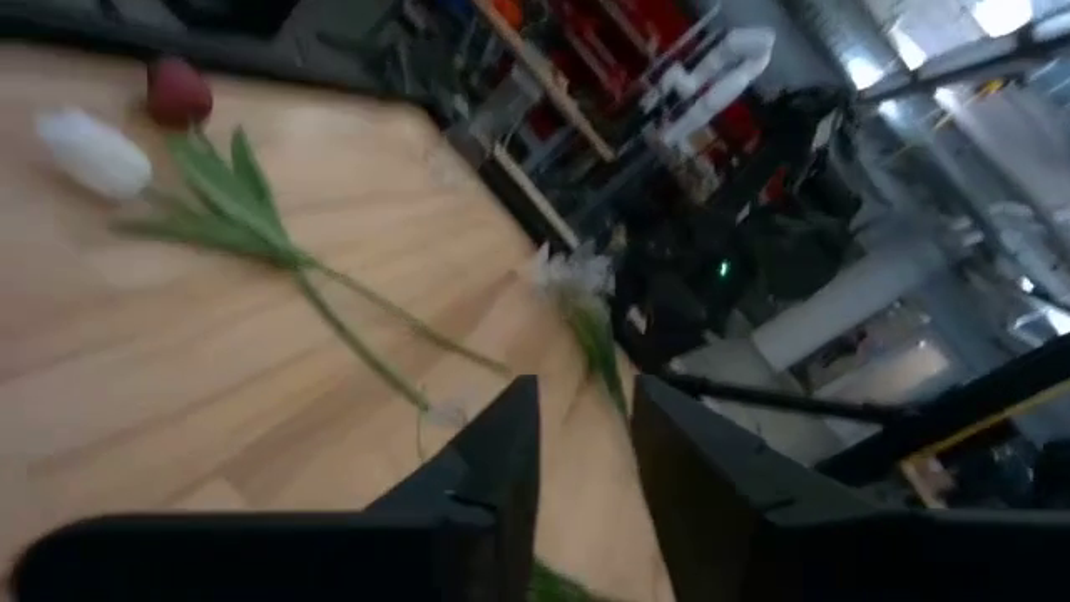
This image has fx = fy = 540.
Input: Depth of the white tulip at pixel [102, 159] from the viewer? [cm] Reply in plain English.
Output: The white tulip at pixel [102, 159] appears at a camera distance of 25.3 centimetres.
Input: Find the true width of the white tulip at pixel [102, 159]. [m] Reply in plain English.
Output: The white tulip at pixel [102, 159] measures 0.030 metres across.
